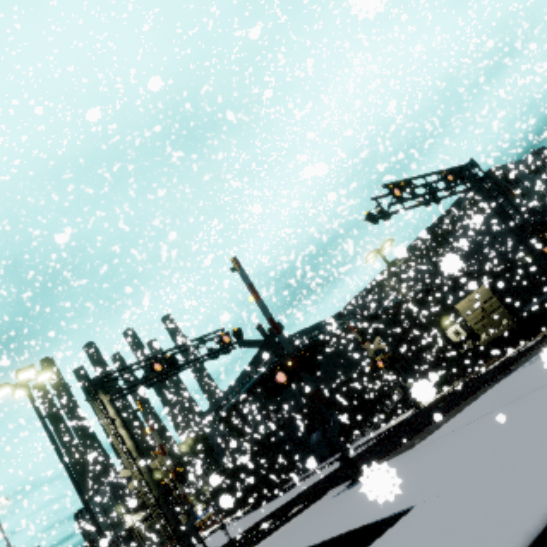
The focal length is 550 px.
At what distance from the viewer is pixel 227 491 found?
1792 inches

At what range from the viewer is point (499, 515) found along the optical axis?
4.73m

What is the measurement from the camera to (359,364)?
2037 inches

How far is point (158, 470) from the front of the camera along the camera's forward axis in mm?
22541

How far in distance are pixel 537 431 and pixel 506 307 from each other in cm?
2949

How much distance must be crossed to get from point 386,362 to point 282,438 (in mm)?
19647

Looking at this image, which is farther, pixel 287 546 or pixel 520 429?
pixel 287 546

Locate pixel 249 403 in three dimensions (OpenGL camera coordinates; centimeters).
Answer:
(-247, -1302, -5239)

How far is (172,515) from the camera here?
68.6ft

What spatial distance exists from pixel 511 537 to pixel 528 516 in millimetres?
281

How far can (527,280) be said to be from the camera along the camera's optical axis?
37.9 metres

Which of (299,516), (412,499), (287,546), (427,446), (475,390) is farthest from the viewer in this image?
(475,390)

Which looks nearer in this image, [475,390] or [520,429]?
[520,429]

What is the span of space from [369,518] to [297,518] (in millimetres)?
7042

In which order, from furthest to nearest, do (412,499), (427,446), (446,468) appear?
(427,446), (446,468), (412,499)

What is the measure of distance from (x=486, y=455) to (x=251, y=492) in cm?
3869

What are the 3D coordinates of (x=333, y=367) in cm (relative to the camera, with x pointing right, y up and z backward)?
(525, -892, -4996)

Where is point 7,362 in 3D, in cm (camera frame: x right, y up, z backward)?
(-431, -147, -834)

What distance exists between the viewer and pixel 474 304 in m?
36.1

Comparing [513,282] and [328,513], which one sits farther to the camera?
[513,282]

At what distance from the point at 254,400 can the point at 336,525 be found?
43.1 meters

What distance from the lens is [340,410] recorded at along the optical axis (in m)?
47.3

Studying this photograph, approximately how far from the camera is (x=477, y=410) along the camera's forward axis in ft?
54.5
